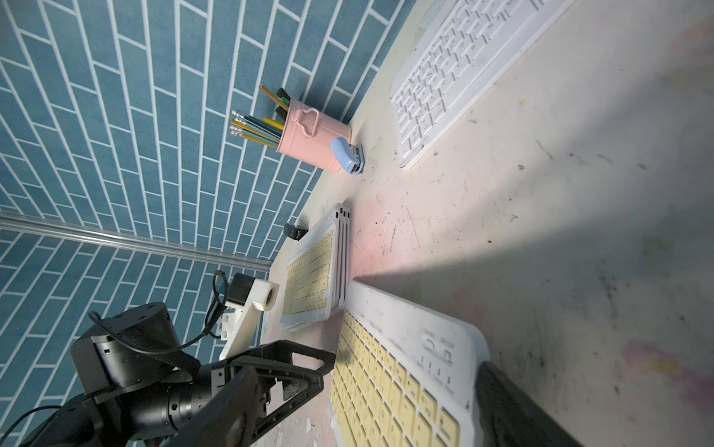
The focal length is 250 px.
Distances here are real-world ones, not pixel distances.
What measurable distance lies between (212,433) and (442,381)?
3.64 inches

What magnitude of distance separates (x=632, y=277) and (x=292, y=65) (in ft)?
1.639

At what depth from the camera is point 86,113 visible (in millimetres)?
487

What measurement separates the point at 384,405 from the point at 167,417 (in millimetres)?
224

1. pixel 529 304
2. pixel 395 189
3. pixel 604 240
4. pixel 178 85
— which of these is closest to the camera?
pixel 604 240

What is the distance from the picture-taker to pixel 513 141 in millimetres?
172

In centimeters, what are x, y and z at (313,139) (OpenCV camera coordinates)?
(-8.1, -14.9, 43.7)

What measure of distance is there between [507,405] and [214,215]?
83.9 cm

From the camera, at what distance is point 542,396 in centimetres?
12.7

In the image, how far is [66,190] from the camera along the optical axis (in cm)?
63.9

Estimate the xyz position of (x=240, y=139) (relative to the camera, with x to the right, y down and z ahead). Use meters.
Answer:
(-0.262, -0.188, 0.550)

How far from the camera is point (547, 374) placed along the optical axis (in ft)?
0.418

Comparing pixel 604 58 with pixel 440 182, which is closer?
pixel 604 58

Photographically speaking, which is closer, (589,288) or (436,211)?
(589,288)

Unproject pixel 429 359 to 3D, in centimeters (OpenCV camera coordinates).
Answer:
(3.6, 6.1, 12.8)

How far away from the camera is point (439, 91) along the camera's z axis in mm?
253

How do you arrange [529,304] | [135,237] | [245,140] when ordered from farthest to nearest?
[135,237]
[245,140]
[529,304]

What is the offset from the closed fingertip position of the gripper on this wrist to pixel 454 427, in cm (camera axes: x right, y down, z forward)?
(3.8, 2.4, 0.8)

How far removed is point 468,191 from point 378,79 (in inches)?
12.14

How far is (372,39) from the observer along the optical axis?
418mm

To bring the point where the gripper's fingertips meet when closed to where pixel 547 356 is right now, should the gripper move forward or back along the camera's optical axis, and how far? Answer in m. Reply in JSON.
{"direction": "forward", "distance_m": 0.034}

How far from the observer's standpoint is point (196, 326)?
0.789 meters

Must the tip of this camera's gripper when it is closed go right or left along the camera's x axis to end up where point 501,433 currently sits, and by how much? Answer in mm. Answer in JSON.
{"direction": "right", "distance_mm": 43}

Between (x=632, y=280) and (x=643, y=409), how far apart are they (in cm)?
4.7

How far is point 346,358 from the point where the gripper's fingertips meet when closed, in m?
0.168

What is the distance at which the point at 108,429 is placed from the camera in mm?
228

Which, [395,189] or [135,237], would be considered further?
[135,237]
